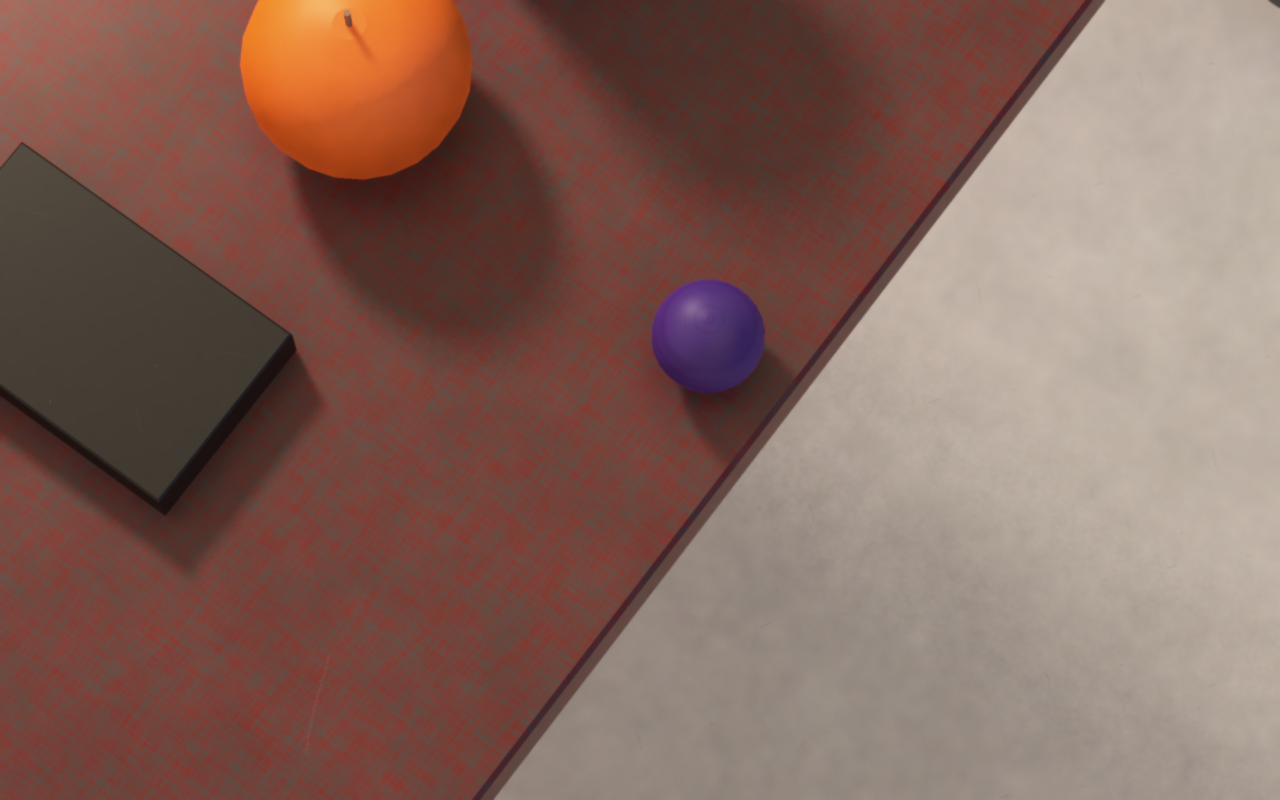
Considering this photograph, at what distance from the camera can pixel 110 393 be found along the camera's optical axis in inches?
53.30

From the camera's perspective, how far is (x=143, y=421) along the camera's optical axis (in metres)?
1.35

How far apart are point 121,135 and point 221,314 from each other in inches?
3.42

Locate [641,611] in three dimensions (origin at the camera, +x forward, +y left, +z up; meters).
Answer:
(2.141, -0.001, -0.117)

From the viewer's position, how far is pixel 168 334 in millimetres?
1360

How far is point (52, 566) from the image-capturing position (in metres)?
1.36

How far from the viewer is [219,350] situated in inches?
53.48

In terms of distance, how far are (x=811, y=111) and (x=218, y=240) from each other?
0.22 metres

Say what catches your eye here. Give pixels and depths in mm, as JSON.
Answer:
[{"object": "box", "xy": [121, 335], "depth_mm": 1360}]

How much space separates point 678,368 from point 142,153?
0.21 meters

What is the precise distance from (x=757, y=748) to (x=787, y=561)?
0.350ft

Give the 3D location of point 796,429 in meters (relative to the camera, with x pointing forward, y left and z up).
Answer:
(2.170, -0.088, -0.016)

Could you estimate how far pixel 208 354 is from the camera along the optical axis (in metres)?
1.36

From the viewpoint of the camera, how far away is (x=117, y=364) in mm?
1357

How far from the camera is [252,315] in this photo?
136.2 centimetres
